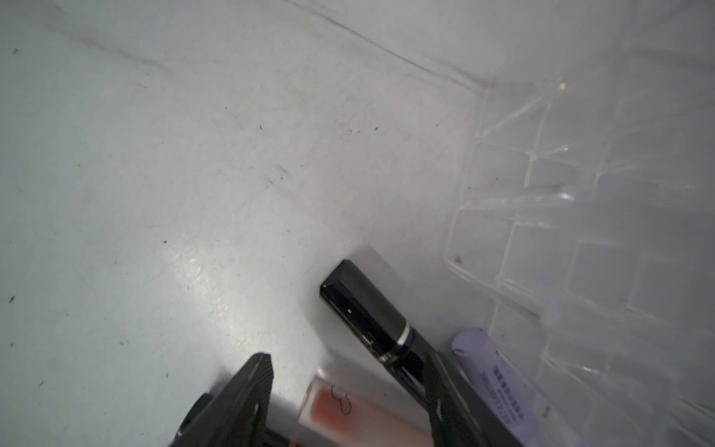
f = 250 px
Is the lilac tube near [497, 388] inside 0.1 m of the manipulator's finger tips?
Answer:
yes
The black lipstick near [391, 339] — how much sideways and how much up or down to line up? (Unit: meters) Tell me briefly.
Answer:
The move is 0.018 m right and 0.002 m up.
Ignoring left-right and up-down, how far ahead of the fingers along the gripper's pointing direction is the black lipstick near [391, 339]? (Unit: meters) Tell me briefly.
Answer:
It's 0.010 m.
